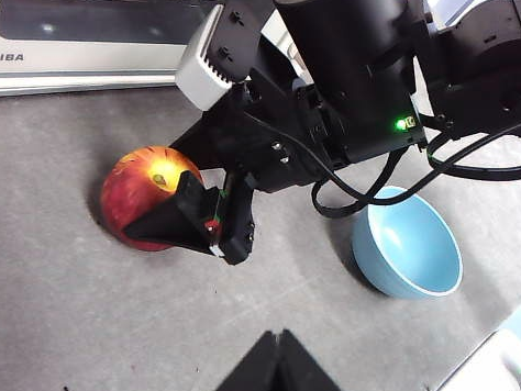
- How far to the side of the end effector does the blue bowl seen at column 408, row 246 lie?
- 14.0 centimeters to the right
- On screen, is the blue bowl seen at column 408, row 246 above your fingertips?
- yes
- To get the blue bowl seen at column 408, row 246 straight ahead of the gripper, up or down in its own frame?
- down
